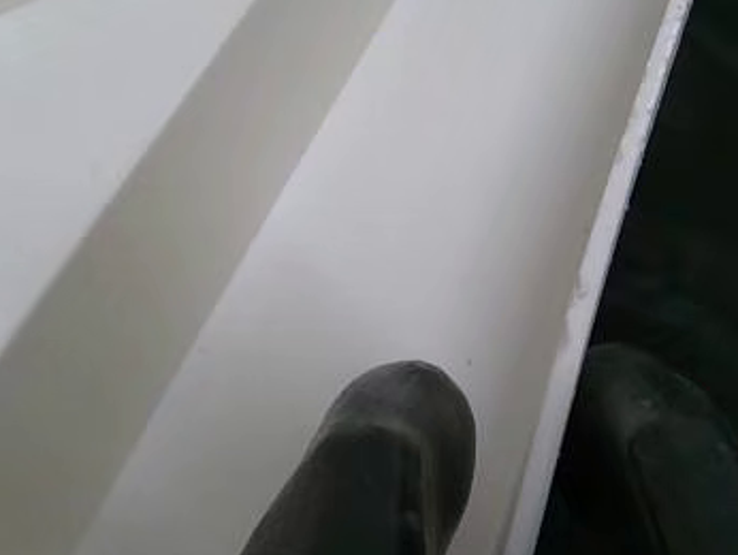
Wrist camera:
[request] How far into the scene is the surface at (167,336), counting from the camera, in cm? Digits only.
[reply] 14.8
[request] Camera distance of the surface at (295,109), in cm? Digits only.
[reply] 17.4
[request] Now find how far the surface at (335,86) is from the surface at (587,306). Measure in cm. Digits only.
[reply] 11.2
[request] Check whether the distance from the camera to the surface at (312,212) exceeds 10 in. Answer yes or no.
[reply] No
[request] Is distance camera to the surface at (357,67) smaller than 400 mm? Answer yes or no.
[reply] Yes
